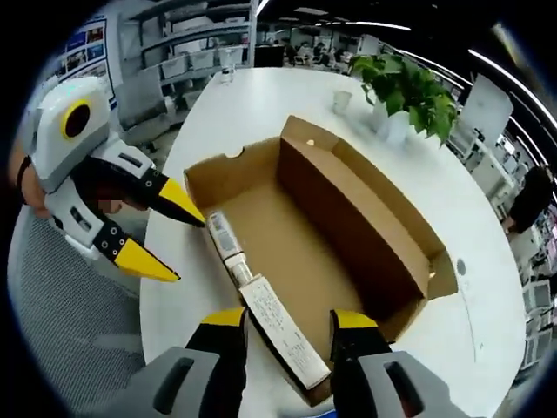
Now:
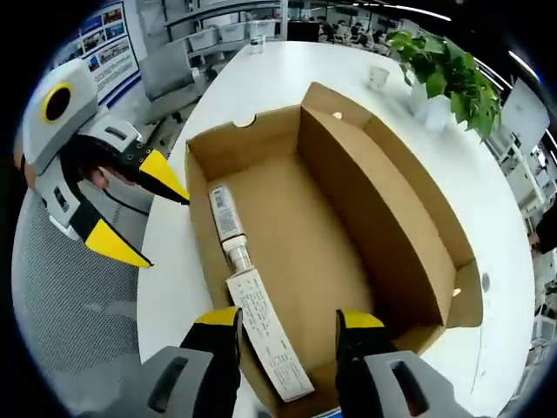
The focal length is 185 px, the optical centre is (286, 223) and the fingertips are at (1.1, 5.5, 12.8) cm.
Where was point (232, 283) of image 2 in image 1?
[245, 290]
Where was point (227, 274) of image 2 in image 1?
[234, 287]
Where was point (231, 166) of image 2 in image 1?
[223, 193]
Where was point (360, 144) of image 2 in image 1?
[332, 165]
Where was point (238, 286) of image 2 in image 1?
[250, 292]
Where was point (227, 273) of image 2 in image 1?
[233, 286]
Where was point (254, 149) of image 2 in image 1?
[243, 176]
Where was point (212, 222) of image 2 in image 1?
[213, 244]
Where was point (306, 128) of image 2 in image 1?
[285, 156]
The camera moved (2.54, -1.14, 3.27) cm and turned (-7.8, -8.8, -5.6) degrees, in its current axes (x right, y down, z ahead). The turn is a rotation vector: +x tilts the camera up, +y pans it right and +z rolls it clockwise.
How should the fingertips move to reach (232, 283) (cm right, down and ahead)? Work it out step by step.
Match in image 1: (245, 290)
Lens distortion: small
Without the rotation = (245, 290) rotated by (7.8, 8.8, 5.6) degrees = (270, 259)
Parallax in x = 270 - 232 = 38 px
Pixels from centre = 270 - 286 = -16 px
Depth = (focal length × move right - pixels from centre × move ahead) / parallax = (185 × 2.54 - (-16) × 3.27) / 38 = (469.9 - (-52.32)) / 38 = 522.22 / 38 = 13.7 cm
Right of the camera ≈ -4.3 cm
Down from the camera ≈ 4.8 cm
Offset = (right, down, depth) - fingertips = (-4.3, 4.8, 13.7) - (1.1, 5.5, 12.8) = (-5.4, -0.7, 0.9) cm
Would the fingertips close on that exact spot? no
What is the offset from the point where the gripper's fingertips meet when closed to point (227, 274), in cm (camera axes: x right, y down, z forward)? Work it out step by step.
Match in image 1: (234, 287)
Lens distortion: small
Without the rotation = (234, 287) rotated by (7.8, 8.8, 5.6) degrees = (260, 255)
Parallax in x = 260 - 227 = 33 px
Pixels from centre = 260 - 286 = -26 px
Depth = (focal length × move right - pixels from centre × move ahead) / parallax = (185 × 2.54 - (-26) × 3.27) / 33 = (469.9 - (-85.02)) / 33 = 554.92 / 33 = 16.8 cm
Right of the camera ≈ -5.7 cm
Down from the camera ≈ 5.0 cm
Offset = (right, down, depth) - fingertips = (-5.7, 5.0, 16.8) - (1.1, 5.5, 12.8) = (-6.8, -0.5, 4.0) cm
Would the fingertips close on that exact spot? no
